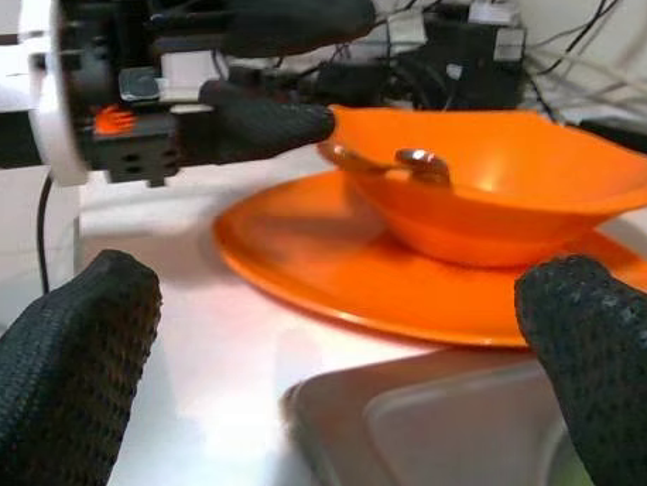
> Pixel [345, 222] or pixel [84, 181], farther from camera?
pixel [345, 222]
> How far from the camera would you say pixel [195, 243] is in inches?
12.8
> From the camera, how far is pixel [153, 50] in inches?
7.5
